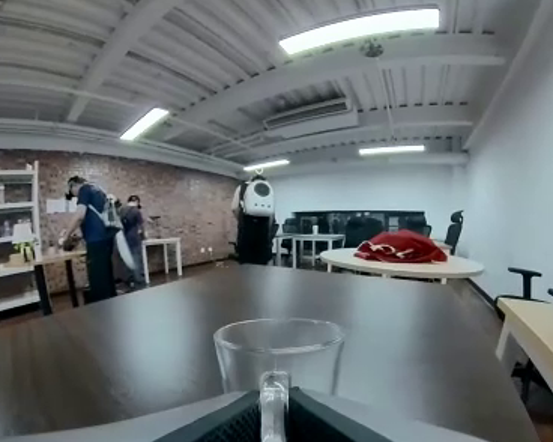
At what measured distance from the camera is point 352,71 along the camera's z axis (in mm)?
2625

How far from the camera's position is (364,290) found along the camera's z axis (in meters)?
0.584

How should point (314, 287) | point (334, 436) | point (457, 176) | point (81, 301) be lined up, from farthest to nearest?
point (457, 176) → point (81, 301) → point (314, 287) → point (334, 436)

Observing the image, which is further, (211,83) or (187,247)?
(187,247)

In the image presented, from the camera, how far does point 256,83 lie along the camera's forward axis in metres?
3.260

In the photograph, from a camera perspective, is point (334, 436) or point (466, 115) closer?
point (334, 436)

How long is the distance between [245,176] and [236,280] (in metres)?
6.119

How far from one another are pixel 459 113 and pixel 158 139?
5616 millimetres

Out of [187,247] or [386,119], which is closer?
[386,119]

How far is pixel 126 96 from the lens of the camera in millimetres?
3243

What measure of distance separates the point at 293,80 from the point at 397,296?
10.574 feet

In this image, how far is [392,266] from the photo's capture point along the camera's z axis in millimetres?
1037

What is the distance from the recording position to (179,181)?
5470mm

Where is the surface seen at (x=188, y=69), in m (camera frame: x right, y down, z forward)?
(-1.199, -2.171, 2.961)

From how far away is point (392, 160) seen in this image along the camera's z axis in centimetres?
505.9

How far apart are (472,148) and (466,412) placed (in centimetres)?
554.8

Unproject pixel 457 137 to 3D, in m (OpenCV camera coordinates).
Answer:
(4.005, -2.079, 4.405)

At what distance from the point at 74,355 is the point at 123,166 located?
16.780 feet

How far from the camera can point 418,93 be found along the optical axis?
334.1 centimetres

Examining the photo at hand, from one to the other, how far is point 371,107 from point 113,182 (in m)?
5.119

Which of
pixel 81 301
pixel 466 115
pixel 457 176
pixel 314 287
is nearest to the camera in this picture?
pixel 314 287

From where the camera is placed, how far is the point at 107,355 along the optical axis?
0.269 metres

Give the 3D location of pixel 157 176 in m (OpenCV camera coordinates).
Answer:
(-2.683, -1.090, 4.948)
